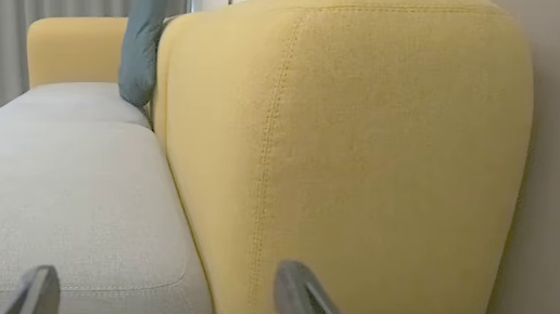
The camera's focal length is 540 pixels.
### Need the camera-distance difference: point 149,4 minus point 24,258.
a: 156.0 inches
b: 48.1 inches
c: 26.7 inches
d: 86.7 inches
b

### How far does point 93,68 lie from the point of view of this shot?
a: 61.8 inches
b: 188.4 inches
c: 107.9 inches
c

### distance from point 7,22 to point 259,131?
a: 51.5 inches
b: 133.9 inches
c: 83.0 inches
b

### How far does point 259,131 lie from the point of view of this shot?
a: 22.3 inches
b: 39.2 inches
a

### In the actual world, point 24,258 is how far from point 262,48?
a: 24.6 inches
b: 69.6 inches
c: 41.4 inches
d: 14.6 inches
d

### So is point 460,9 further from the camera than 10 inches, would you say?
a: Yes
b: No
a

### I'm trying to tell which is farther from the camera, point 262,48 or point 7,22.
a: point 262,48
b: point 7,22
b

